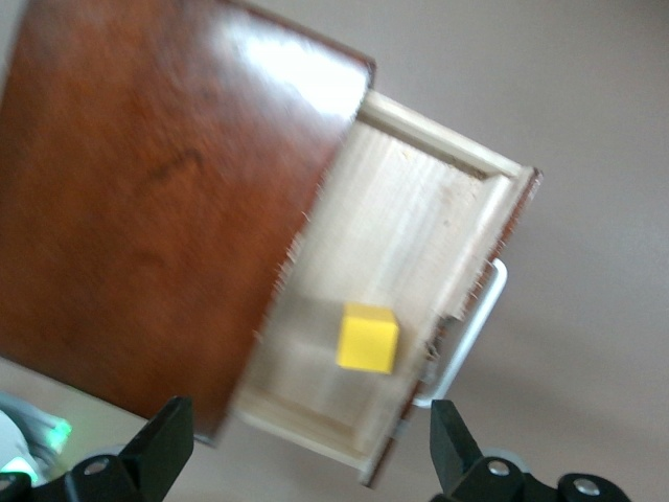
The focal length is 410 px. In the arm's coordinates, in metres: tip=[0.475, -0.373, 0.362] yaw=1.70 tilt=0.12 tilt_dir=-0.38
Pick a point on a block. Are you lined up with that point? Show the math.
Block: pixel (370, 329)
Going straight down, the gripper lands at: (342, 269)
Gap right in the image ≈ 0.027 m
Gap up in the image ≈ -0.046 m
Image right, in the arm's axes = (cos(yaw), sin(yaw)) = (cos(1.70), sin(1.70)) = (-0.129, 0.992)
Image up, in the arm's axes = (-sin(yaw), cos(yaw)) = (-0.992, -0.129)
Move = gap right × image right + gap up × image up = 0.027 × (-0.129, 0.992) + (-0.046) × (-0.992, -0.129) = (0.042, 0.033) m
Goal = tip + move = (0.475, -0.373) + (0.042, 0.033) = (0.517, -0.340) m
Distance to move = √(0.042² + 0.033²) = 0.053 m
Lined up (within 0.02 m)? 0.053 ≥ 0.02, so no
